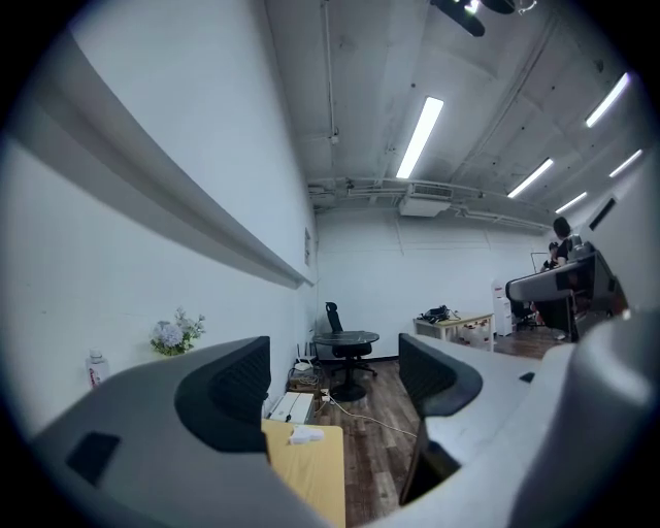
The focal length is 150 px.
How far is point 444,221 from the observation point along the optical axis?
3192 mm

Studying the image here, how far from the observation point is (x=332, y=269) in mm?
3004

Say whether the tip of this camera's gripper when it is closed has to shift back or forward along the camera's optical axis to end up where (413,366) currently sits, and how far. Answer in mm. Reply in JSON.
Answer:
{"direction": "back", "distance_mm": 42}

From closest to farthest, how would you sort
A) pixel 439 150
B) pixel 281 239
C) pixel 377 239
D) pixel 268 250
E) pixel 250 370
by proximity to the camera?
pixel 250 370
pixel 268 250
pixel 281 239
pixel 439 150
pixel 377 239

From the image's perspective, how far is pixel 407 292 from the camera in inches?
110.44

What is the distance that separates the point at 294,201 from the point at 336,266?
162.9cm

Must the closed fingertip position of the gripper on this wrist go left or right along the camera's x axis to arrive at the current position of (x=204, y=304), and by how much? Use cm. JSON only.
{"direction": "left", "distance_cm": 60.0}

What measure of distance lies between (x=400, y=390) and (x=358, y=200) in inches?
133.02

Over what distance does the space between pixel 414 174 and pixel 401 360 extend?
3303mm

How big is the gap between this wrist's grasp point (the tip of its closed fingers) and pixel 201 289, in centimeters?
76.2

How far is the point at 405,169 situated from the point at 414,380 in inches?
97.02

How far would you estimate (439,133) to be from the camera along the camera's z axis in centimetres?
164.4

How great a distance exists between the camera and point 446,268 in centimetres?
289.0

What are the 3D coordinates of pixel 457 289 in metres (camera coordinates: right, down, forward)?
(2.627, 0.608, 2.762)

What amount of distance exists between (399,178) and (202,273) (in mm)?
2695

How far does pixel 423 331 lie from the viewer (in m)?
2.349

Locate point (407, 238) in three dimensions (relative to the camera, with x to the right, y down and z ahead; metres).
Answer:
(1.584, -0.472, 3.114)

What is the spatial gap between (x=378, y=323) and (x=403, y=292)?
2.496 ft

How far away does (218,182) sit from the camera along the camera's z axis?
0.489 meters

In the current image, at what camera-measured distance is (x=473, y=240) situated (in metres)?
3.025

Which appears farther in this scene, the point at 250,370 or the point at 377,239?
the point at 377,239

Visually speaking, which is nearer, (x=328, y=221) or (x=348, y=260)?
(x=348, y=260)

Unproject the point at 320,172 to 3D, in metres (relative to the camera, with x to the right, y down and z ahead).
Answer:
(-0.217, -1.423, 2.300)

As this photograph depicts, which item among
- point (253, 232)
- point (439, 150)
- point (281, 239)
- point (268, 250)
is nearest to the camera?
point (253, 232)

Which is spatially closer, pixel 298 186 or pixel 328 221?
pixel 298 186

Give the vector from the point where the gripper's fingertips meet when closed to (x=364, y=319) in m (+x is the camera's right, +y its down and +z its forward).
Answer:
(0.556, 1.017, 2.597)

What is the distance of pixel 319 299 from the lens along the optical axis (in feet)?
9.309
